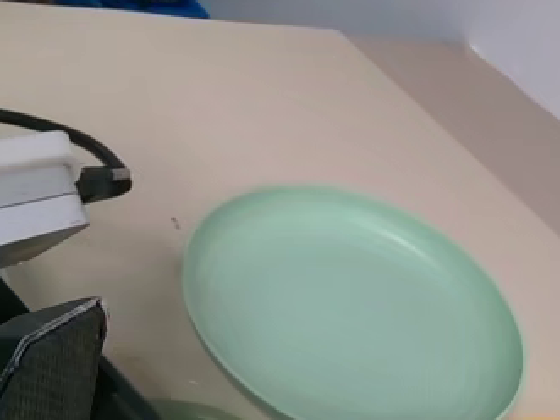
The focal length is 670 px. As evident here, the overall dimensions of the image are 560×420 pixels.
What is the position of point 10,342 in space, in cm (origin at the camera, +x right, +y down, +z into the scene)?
(-3.0, 1.5, 7.4)

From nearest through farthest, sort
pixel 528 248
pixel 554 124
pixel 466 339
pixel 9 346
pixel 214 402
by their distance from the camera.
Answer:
1. pixel 9 346
2. pixel 214 402
3. pixel 466 339
4. pixel 528 248
5. pixel 554 124

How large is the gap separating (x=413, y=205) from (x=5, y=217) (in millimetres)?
385

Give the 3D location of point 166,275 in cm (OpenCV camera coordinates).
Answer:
(-6.2, 3.6, 36.5)

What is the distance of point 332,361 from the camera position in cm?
35.0

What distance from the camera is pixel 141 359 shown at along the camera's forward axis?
12.40 inches

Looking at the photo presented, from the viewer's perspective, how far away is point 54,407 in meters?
0.078

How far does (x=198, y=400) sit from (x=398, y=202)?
0.839 feet

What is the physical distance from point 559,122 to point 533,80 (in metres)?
0.057

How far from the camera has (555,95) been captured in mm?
706

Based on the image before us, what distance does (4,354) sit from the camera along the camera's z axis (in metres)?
0.071

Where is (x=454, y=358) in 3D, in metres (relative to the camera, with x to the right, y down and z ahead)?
(0.099, 0.084, 0.374)

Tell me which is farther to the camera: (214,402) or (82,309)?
(214,402)

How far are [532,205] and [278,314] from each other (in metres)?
0.300

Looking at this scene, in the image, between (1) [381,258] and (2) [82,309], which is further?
(1) [381,258]

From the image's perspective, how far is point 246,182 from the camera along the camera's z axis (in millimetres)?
465

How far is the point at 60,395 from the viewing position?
8.0cm

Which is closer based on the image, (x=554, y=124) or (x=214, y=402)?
(x=214, y=402)

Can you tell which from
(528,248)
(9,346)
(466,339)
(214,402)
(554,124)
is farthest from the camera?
(554,124)

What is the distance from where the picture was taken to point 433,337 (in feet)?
1.268

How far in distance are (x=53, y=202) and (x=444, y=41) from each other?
0.735m

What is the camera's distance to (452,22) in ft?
2.612

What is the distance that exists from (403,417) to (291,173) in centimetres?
21.8
